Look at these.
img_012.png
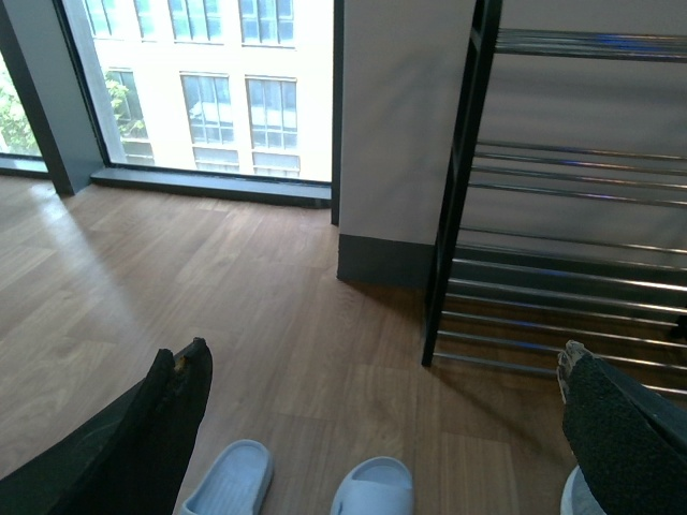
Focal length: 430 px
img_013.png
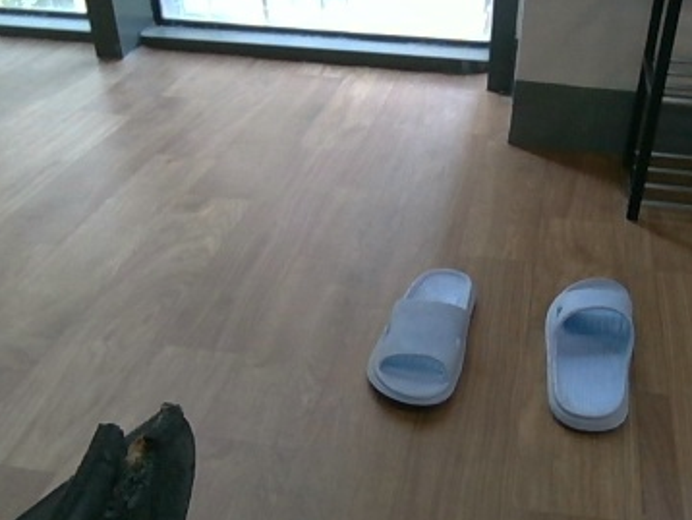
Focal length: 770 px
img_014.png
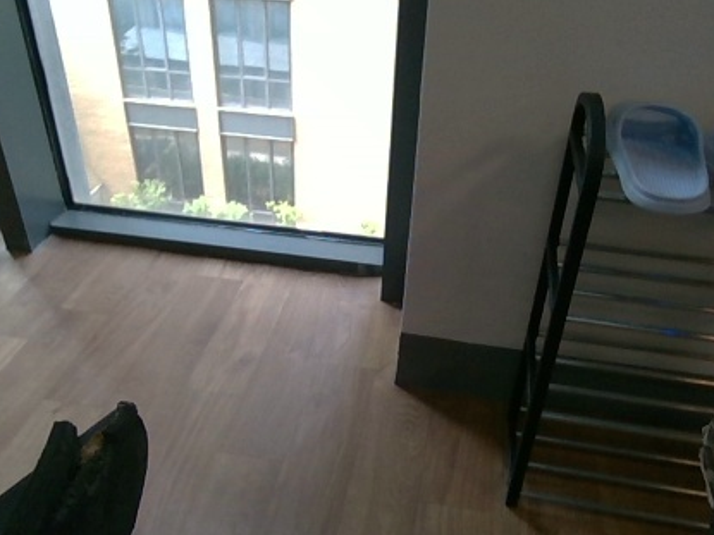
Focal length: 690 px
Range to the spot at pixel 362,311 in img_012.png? That's 0.86 m.
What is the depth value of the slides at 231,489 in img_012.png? 0.54 m or so.
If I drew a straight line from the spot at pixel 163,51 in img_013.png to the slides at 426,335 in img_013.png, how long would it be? It's about 1.28 m.
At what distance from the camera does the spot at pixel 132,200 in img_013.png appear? I'd estimate 1.22 m.
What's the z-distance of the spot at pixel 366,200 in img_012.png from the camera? Maybe 0.81 m.
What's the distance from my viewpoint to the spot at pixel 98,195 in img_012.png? I'd say 1.35 m.
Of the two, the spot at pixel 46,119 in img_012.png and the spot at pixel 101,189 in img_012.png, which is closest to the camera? It looks like the spot at pixel 46,119 in img_012.png is nearer.
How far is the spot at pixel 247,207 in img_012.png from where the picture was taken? Roughly 1.28 m from the viewpoint.
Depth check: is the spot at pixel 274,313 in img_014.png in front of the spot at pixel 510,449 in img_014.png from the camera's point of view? Nope.
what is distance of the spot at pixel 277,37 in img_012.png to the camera I'd estimate 1.23 m.
